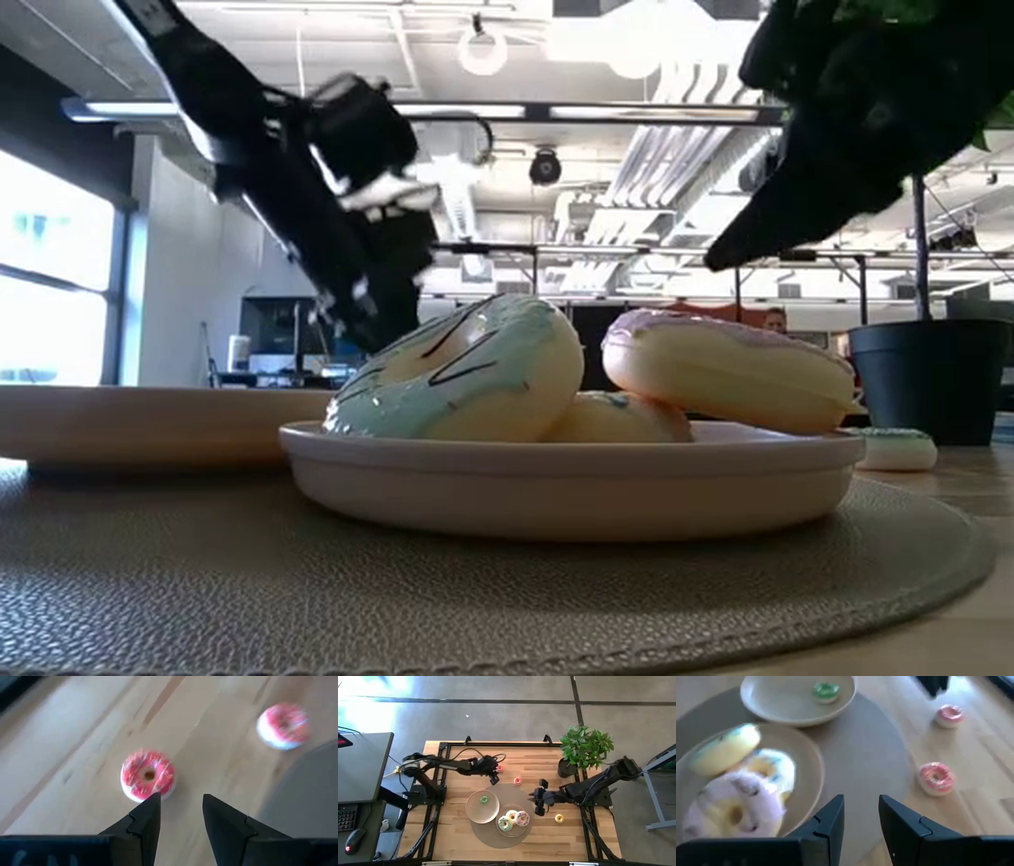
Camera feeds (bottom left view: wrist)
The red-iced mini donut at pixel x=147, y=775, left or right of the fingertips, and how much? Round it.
3 cm left.
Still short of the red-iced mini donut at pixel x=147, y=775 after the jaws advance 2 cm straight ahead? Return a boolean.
True
